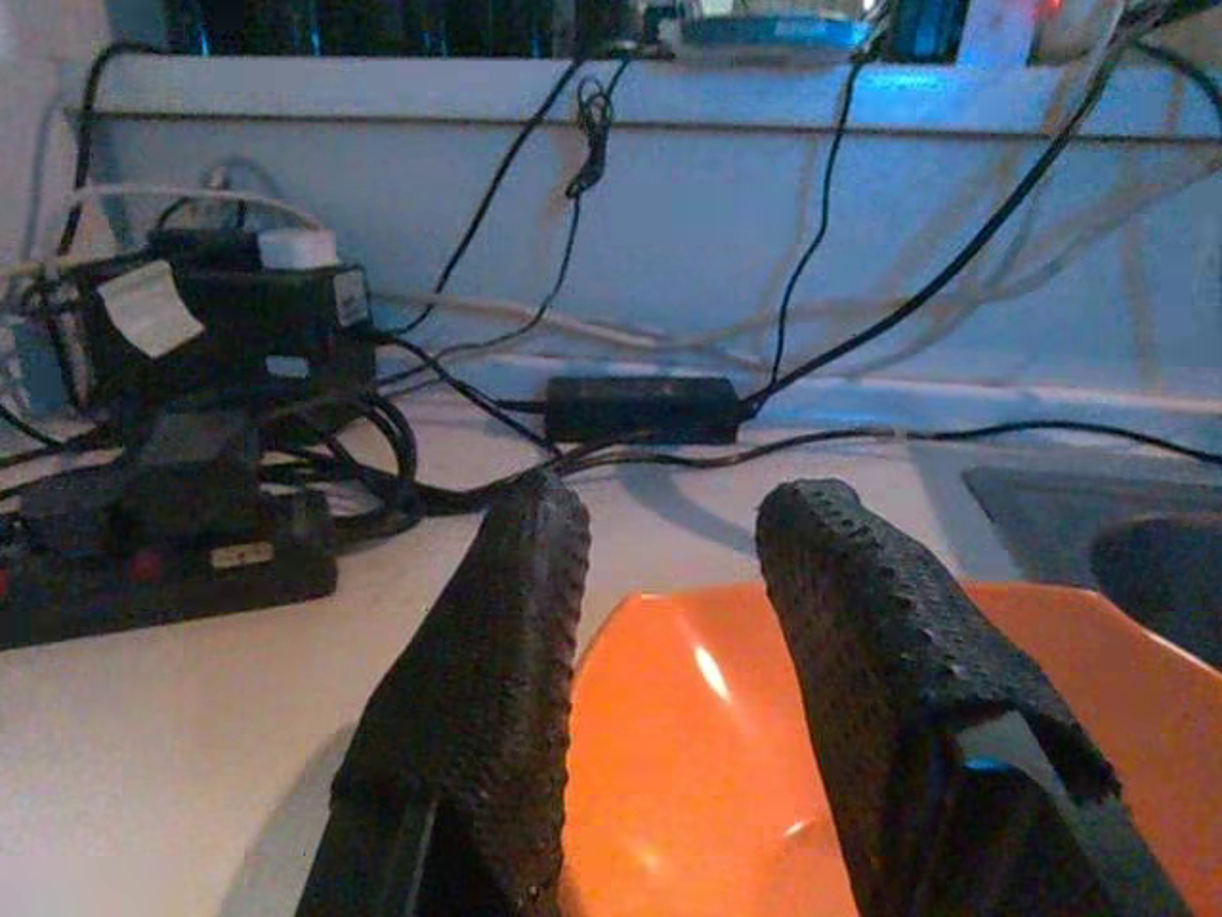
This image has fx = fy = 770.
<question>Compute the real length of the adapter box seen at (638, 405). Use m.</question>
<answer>I'd put the adapter box seen at (638, 405) at 0.143 metres.</answer>
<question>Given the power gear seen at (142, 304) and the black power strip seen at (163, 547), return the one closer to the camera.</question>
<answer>The black power strip.</answer>
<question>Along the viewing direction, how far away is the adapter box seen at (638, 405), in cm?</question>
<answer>About 51.0 centimetres from the camera.</answer>
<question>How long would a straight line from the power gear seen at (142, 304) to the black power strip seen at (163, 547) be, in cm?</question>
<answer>Around 19.2 centimetres, point to point.</answer>
